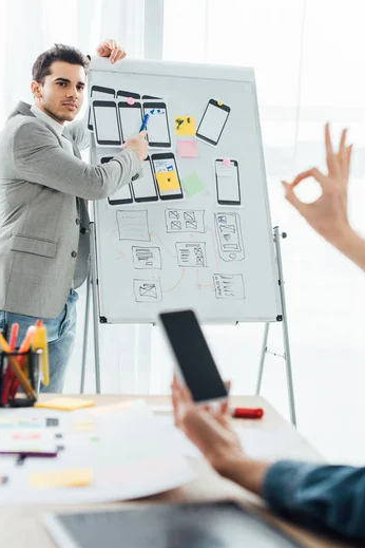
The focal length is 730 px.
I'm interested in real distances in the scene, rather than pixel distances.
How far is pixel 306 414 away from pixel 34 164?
1.67 meters

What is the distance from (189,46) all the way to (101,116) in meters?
0.67

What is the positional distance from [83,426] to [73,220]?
4.83 feet

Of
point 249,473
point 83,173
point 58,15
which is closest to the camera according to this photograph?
point 249,473

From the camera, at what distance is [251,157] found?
2721mm

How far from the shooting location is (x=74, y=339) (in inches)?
112

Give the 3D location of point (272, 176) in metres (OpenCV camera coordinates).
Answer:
(0.39, -0.42, 3.15)

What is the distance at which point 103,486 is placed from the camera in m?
1.02

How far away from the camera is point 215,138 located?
8.86 feet

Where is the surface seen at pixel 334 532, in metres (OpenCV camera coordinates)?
(0.19, 0.31, 0.89)

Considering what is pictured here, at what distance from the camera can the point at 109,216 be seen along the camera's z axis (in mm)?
2589

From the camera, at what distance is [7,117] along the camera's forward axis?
2787mm

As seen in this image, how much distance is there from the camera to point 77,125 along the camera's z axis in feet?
9.44

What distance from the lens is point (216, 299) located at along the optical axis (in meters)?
2.59

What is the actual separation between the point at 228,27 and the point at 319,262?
108cm

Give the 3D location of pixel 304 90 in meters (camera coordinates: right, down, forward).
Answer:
(0.53, -0.80, 3.14)

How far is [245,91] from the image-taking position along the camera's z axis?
2.76 meters

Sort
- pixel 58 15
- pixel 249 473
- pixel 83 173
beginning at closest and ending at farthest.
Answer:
pixel 249 473 → pixel 83 173 → pixel 58 15

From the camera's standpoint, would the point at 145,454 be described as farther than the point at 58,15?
No

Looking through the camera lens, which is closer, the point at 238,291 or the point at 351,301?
the point at 238,291

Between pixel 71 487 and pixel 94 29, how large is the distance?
235 centimetres

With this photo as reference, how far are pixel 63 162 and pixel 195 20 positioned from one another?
961 mm

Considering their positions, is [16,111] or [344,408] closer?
[16,111]
